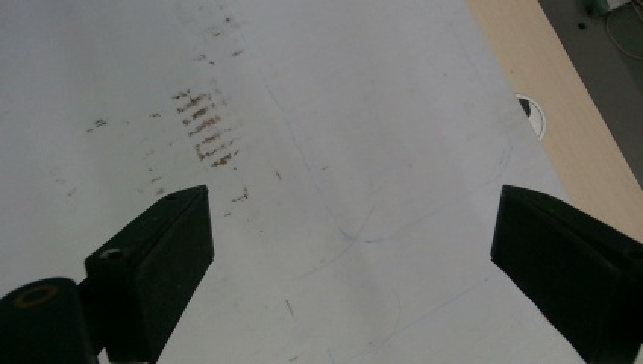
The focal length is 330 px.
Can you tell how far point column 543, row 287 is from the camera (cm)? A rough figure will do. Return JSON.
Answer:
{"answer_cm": 8}
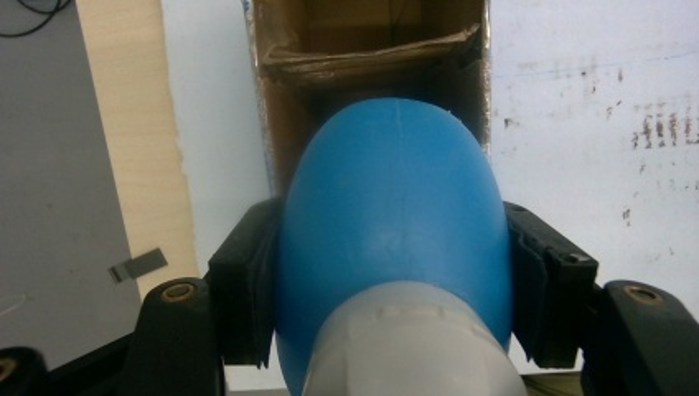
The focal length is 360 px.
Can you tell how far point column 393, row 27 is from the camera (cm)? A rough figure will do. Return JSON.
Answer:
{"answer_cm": 31}
